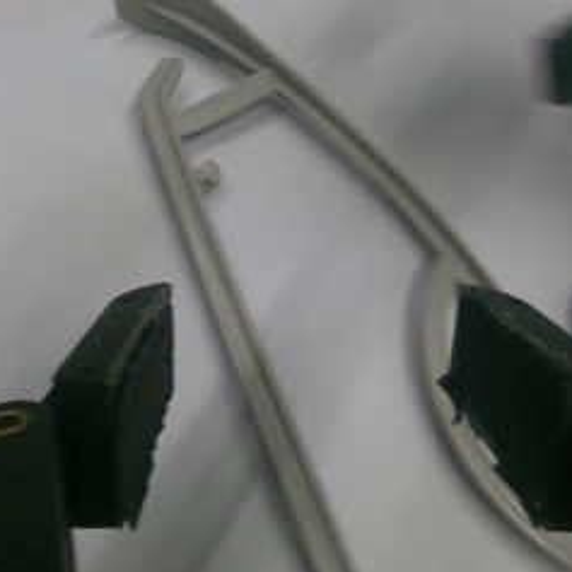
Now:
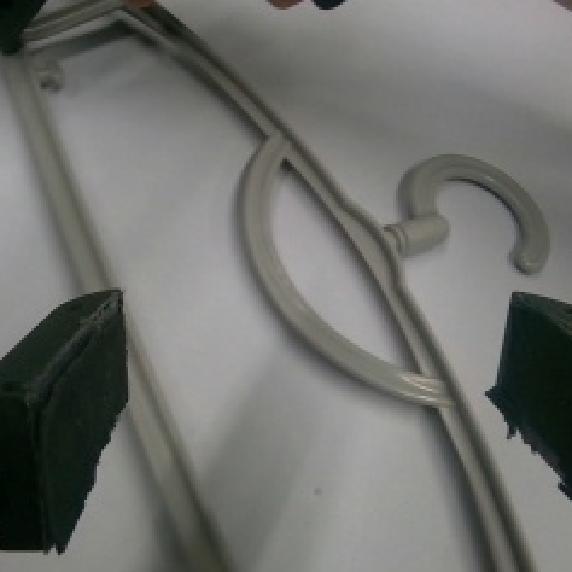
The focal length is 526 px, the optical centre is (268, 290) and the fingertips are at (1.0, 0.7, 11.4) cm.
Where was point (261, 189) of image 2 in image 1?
[436, 318]
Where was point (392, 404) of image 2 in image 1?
out of view
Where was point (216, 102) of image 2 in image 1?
[377, 205]
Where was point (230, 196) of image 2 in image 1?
[401, 325]
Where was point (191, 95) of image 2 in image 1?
[350, 196]
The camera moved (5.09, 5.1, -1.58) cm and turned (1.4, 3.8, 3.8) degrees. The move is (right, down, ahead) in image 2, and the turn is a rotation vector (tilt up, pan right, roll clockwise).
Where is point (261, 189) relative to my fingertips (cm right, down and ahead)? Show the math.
Match in image 1: (436, 318)
Lens distortion: small
Corrected for the turn = (436, 318) rotated by (-1.4, -3.8, -3.8) degrees = (400, 320)
Parallax in x = 400 - 261 = 139 px
Pixels from centre = 400 - 268 = 132 px
Depth = (focal length * move right - pixels from centre * move ahead) / parallax = (526 * 5.09 - 132 * (-1.58)) / 139 = (2677.34 - (-208.56)) / 139 = 2885.9 / 139 = 20.8 cm
Right of the camera = (x - centre x) * depth / focal length = (261 - 268) * 20.8 / 526 = -0.3 cm
Down from the camera = (y - centre y) * depth / focal length = (189 - 290) * 20.8 / 526 = -4.0 cm
Offset = (right, down, depth) - fingertips = (-0.3, -4.0, 20.8) - (1.0, 0.7, 11.4) = (-1.3, -4.7, 9.4) cm
Between the fingers? no
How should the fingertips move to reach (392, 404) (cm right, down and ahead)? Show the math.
Match in image 1: out of view, so can't triangulate
Depth: about 17.2 cm
Right of the camera = (x - centre x) * depth / focal length = (392 - 268) * 17.2 / 526 = 4.1 cm
Down from the camera = (y - centre y) * depth / focal length = (404 - 290) * 17.2 / 526 = 3.7 cm
Offset = (right, down, depth) - fingertips = (4.1, 3.7, 17.2) - (1.0, 0.7, 11.4) = (3.1, 3.0, 5.8) cm
Between the fingers? no
